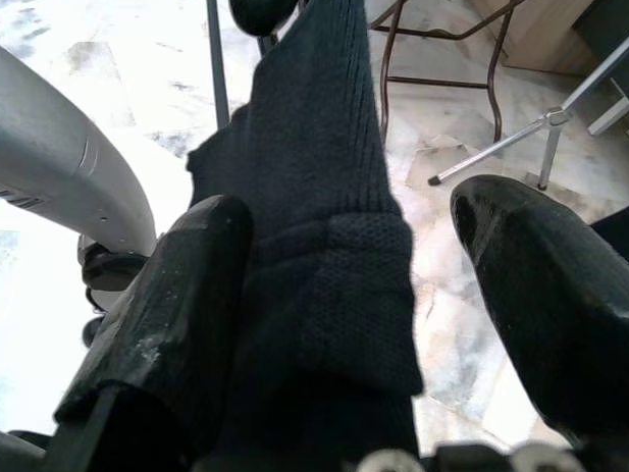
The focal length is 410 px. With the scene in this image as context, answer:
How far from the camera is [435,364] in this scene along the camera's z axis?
0.93 meters

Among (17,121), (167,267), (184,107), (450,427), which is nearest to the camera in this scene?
(167,267)

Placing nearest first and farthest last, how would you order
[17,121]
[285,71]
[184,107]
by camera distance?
[285,71] < [17,121] < [184,107]

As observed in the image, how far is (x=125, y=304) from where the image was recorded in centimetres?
6.4

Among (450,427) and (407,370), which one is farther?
(450,427)

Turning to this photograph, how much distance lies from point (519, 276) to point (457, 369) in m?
0.95

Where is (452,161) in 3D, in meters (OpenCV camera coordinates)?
(0.415, -0.225, 1.231)

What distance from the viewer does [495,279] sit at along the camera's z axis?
79mm

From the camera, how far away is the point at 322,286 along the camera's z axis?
0.237 feet

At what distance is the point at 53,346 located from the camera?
769 mm

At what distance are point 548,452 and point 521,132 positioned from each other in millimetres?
1168

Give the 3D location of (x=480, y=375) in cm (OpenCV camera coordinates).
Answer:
(37.9, 31.7, 93.9)

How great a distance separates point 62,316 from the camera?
796mm

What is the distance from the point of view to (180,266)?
0.213 ft

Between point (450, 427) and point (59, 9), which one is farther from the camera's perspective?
point (59, 9)

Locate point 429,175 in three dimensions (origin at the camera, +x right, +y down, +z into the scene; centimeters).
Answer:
(33.2, -17.4, 117.7)

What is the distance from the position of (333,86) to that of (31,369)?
2.866ft

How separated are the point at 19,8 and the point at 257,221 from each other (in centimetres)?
136.4

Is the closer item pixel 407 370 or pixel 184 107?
pixel 407 370

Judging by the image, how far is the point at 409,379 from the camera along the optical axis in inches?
2.76

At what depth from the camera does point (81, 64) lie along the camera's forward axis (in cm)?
104.7

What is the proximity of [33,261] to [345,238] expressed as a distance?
951 millimetres

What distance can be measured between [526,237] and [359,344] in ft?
0.11
